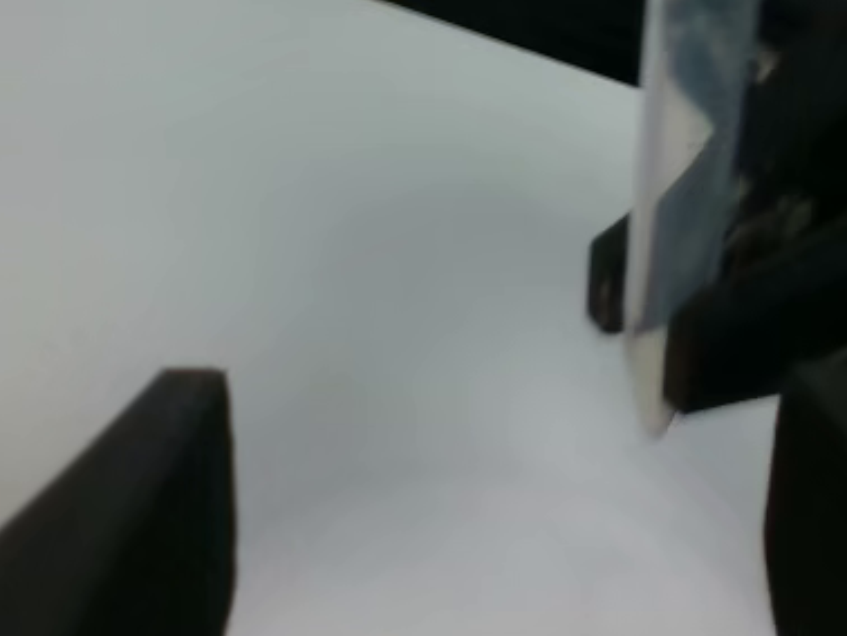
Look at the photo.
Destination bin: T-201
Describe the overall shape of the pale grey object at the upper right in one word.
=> Elongated
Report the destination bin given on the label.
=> The destination bin is T-201.
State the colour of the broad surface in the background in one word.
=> White
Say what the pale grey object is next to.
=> The pale grey object is next to black parts on the right side of the view.
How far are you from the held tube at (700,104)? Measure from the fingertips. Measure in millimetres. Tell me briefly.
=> The distance separating the held tube at (700,104) from the fingertips is 101 mm.
